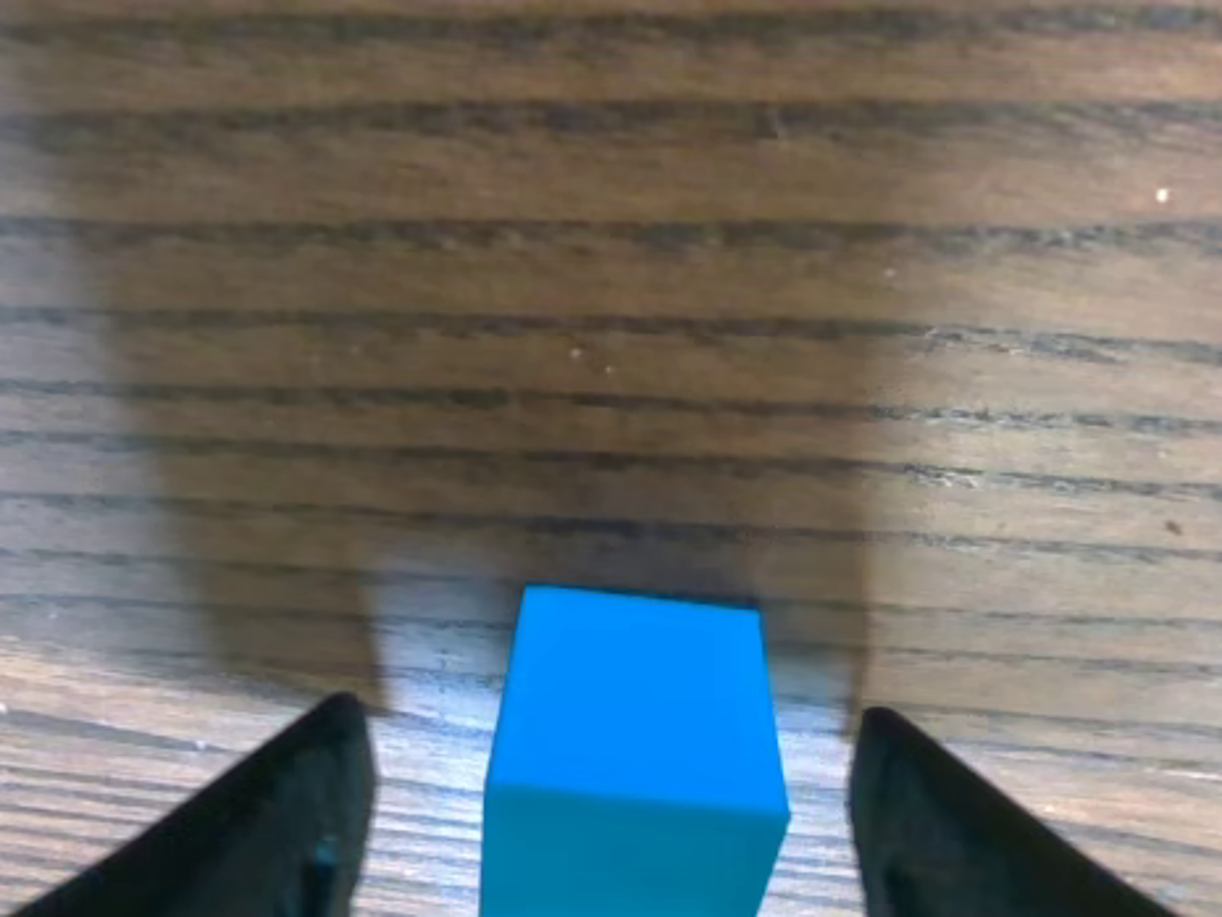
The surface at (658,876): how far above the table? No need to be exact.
Its height is 1 inch.
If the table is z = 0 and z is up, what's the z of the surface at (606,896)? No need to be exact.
It's 1 inch up.
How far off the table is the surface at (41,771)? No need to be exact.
It's 0 inches up.
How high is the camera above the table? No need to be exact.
It's 3 inches up.
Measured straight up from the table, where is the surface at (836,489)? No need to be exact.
Its height is 0 inches.
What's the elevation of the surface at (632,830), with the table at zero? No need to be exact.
It's 1 inch up.
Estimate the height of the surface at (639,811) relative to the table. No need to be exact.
Its height is 1 inch.
